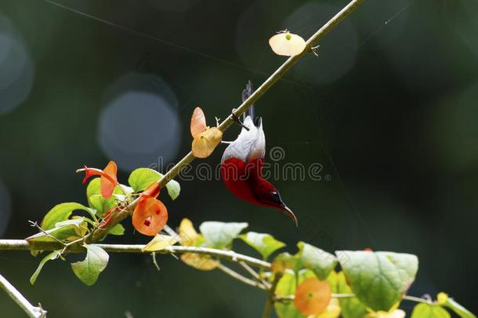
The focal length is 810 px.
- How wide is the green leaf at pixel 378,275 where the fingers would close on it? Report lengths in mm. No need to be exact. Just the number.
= 42
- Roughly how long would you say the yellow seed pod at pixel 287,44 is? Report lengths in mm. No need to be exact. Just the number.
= 24
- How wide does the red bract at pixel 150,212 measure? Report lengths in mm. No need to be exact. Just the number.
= 22
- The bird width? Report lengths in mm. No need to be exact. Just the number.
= 28
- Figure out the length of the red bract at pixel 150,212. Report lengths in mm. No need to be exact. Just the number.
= 34
